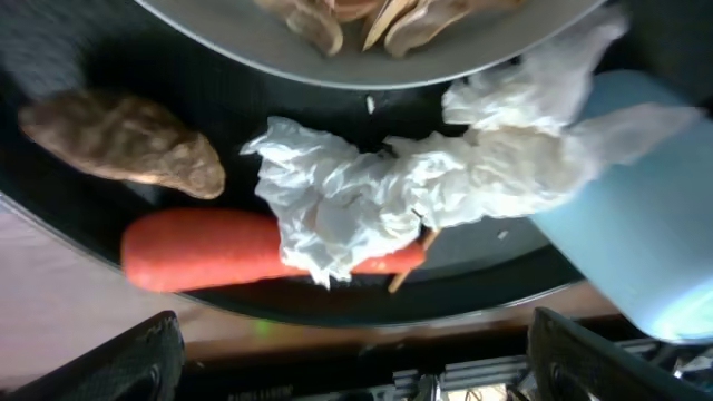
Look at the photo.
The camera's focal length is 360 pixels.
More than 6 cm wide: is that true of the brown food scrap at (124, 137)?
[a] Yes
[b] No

b

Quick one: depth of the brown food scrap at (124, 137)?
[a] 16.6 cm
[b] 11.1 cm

b

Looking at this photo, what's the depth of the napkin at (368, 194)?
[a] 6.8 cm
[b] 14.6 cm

b

